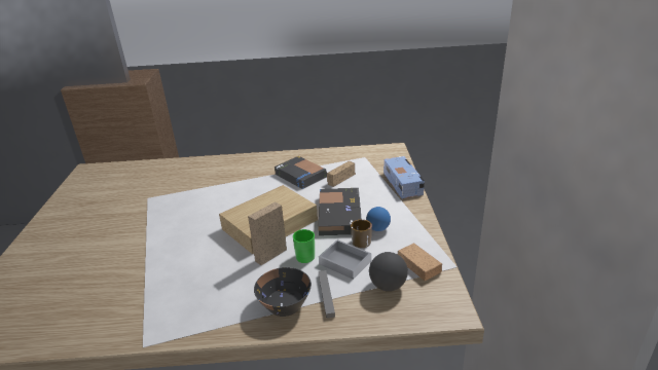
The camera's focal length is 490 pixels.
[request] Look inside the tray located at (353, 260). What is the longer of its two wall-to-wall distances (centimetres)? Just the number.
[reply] 6
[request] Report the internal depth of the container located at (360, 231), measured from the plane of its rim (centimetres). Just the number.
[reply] 3
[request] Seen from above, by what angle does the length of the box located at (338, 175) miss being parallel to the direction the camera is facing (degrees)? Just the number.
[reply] 45
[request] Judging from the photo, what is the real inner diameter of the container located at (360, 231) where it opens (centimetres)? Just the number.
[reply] 3
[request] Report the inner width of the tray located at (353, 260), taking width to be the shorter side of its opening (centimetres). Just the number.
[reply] 5
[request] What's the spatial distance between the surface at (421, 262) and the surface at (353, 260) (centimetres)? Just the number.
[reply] 11
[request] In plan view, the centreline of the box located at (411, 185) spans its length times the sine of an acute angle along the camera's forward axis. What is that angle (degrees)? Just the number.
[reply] 77
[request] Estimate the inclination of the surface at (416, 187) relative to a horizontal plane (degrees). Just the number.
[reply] 89
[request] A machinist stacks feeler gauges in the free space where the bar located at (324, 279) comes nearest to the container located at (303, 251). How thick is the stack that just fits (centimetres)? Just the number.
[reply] 3
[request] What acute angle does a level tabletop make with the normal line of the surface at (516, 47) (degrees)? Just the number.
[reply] 0
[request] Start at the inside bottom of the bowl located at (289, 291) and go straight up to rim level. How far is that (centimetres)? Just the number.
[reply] 3
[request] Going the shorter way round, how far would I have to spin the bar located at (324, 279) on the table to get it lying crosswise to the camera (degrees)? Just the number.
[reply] 82
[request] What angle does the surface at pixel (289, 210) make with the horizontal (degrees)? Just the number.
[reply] 0
